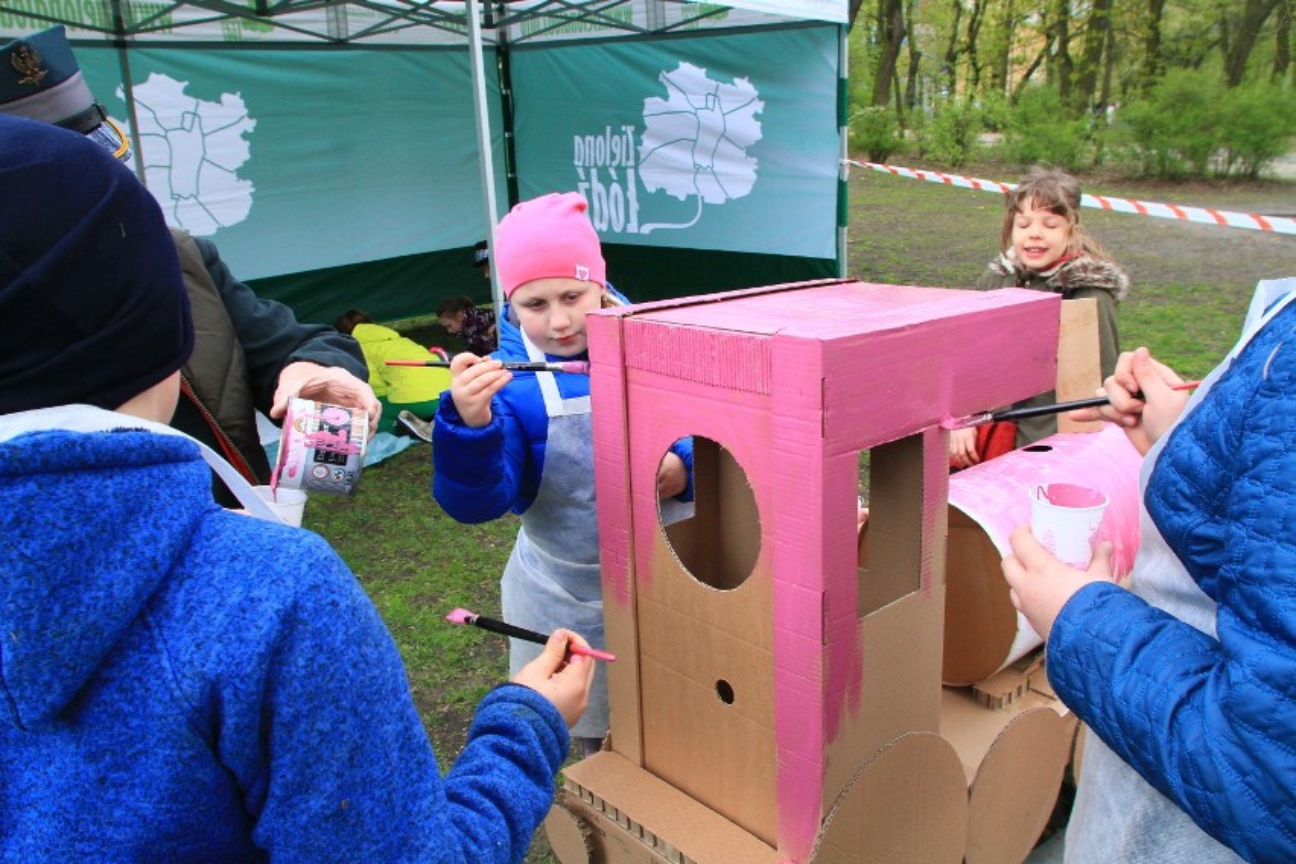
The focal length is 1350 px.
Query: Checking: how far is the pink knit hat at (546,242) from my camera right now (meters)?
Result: 2.35 meters
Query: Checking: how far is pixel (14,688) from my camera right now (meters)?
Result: 1.26 meters
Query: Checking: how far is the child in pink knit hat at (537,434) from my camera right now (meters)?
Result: 2.36 meters
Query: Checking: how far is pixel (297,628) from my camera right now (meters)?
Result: 1.30 meters
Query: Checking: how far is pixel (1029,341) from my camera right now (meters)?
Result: 1.93 meters
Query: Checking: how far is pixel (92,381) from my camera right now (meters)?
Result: 1.34 meters
